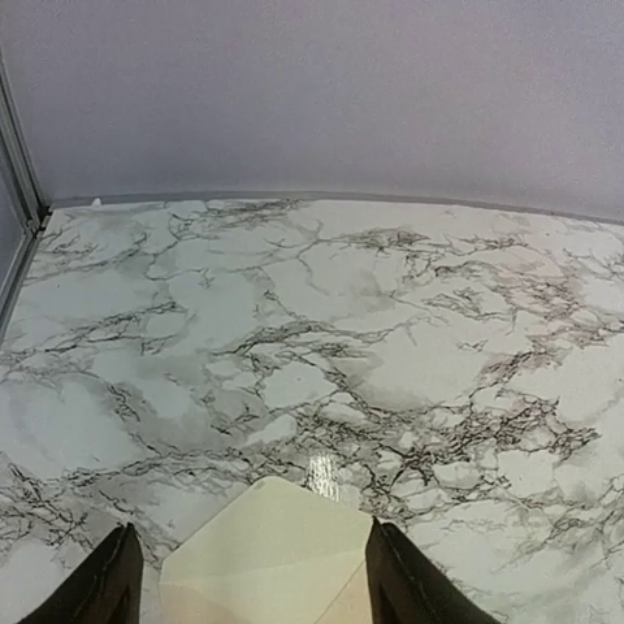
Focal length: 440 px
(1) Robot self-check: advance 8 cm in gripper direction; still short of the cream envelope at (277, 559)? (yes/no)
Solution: Yes.
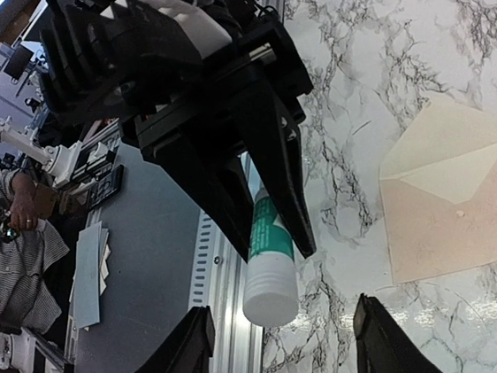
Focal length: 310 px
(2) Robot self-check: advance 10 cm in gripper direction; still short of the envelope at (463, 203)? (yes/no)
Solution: Yes.
